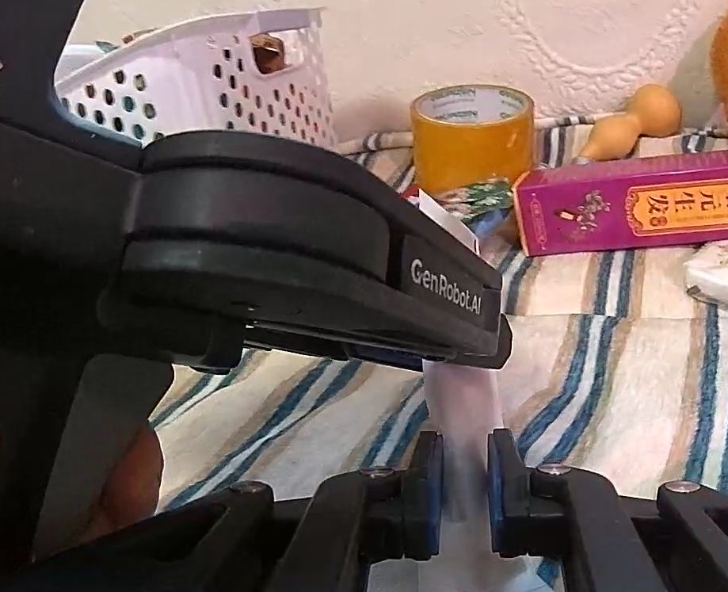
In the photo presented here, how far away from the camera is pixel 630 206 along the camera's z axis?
30.3 centimetres

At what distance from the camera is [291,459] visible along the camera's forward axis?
0.213 meters

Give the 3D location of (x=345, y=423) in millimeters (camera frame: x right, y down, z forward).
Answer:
(-8, 49, 226)

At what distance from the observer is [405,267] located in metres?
0.086

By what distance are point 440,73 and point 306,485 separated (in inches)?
15.47

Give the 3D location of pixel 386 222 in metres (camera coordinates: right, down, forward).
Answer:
(0.003, -0.010, 0.083)

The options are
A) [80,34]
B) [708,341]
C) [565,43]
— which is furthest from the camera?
[80,34]

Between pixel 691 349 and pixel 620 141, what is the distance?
9.07 inches

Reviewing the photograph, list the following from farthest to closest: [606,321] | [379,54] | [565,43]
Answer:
[379,54] > [565,43] > [606,321]

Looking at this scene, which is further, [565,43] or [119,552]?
[565,43]

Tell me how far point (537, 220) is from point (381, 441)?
0.602ft

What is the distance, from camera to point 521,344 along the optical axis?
0.837 feet

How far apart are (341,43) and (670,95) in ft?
0.960

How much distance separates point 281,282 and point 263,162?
1.5 centimetres

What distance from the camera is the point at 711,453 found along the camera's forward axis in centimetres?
15.9

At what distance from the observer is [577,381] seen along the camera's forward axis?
217mm

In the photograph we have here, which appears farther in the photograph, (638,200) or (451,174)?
(451,174)

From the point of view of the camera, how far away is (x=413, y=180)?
46.5 cm

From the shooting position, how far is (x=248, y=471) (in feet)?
0.691

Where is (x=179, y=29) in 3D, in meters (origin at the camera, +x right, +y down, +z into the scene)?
(-0.095, -0.129, 0.259)

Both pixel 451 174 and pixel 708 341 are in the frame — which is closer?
pixel 708 341

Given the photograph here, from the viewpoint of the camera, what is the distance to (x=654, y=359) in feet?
0.704

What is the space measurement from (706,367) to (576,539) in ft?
0.539
